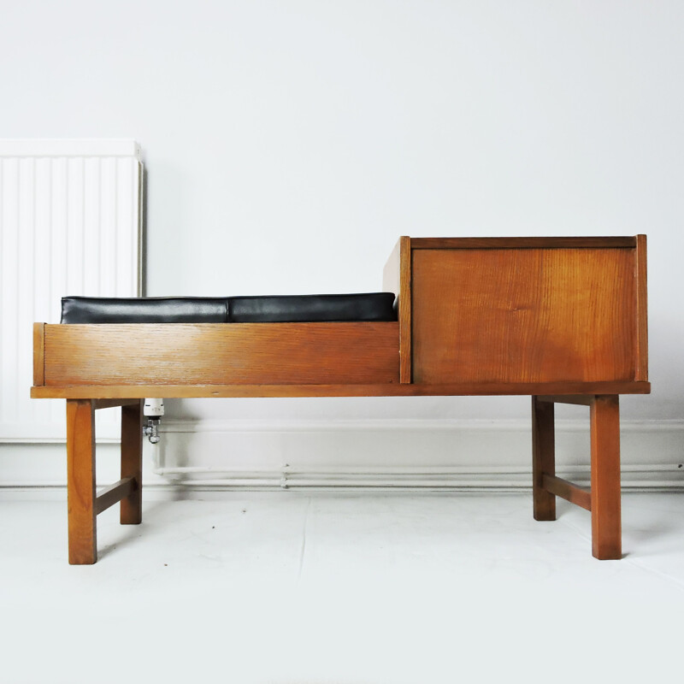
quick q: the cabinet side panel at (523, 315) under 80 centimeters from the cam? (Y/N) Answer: N
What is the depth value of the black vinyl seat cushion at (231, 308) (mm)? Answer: 1410 millimeters
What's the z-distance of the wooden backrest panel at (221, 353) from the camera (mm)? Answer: 1393 millimeters
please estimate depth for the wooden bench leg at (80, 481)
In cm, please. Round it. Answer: 141 centimeters
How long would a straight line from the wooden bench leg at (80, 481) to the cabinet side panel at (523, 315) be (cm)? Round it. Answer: 82 centimeters
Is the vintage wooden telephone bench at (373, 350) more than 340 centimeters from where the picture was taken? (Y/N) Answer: N
